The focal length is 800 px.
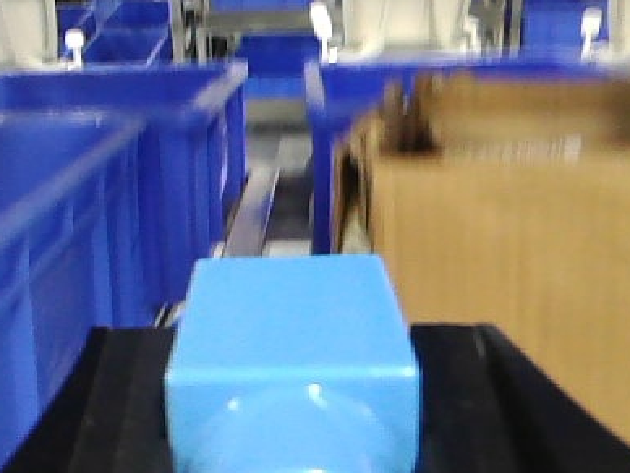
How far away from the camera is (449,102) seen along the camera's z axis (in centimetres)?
59.0

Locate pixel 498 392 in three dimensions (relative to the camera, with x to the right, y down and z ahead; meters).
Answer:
(0.022, 0.019, 0.099)

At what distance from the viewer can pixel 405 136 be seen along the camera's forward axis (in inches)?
21.46

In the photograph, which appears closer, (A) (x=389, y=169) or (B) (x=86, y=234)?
(A) (x=389, y=169)

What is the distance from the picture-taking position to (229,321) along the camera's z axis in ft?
0.331

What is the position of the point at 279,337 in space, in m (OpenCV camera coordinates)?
(-0.004, 0.012, 0.097)

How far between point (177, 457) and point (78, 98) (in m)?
0.998

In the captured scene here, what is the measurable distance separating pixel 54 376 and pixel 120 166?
15.6cm

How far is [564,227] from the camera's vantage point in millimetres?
312

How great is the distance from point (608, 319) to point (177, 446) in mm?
262

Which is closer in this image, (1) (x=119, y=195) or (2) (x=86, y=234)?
(2) (x=86, y=234)

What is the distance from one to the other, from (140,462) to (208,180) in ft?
2.052

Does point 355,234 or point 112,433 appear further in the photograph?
point 355,234

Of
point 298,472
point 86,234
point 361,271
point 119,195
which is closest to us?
point 298,472

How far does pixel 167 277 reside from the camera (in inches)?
26.01

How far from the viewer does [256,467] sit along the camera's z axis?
0.083 m

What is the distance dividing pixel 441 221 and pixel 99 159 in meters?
0.227

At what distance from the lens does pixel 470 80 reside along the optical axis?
1.931 ft

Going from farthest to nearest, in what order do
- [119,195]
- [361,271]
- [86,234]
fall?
[119,195] → [86,234] → [361,271]

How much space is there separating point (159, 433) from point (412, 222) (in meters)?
0.236

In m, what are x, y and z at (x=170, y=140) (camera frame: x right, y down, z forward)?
(-0.112, -0.075, 0.619)

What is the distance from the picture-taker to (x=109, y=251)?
1.671ft

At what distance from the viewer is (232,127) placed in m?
0.883
